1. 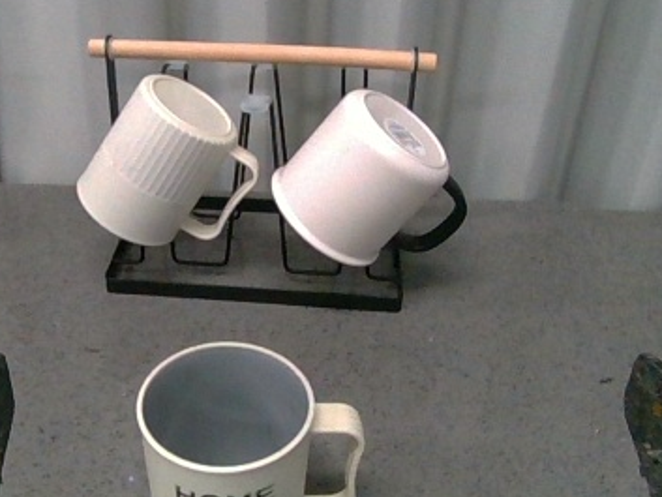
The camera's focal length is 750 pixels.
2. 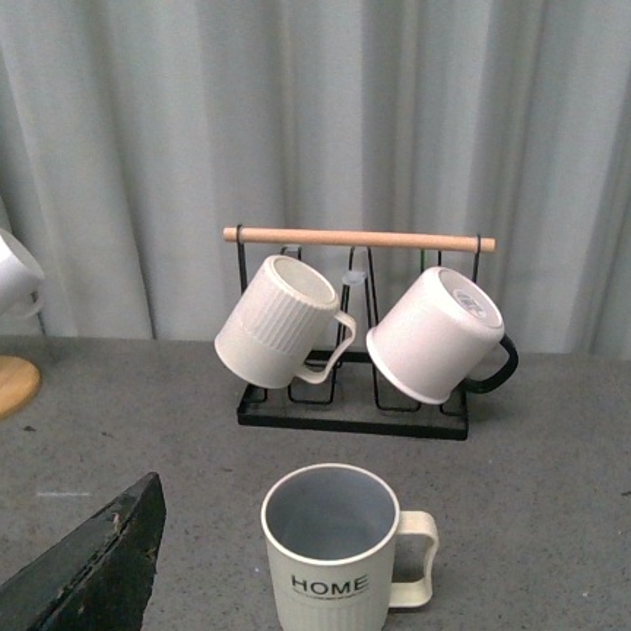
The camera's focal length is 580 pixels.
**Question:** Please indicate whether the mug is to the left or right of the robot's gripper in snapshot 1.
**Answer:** left

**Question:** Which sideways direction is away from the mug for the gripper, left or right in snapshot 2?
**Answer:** left

